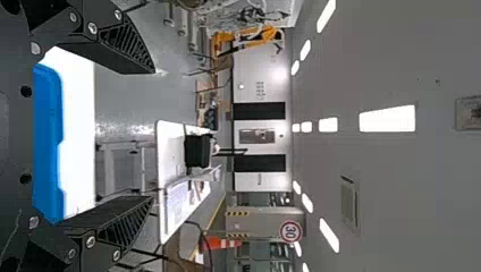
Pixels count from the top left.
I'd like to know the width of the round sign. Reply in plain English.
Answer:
The breadth of the round sign is about 0.45 m.
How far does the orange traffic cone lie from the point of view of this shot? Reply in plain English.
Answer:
From the look of it, the orange traffic cone is 4.72 m from the camera.
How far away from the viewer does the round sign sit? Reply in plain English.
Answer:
The picture puts the round sign at a depth of 5.05 m.
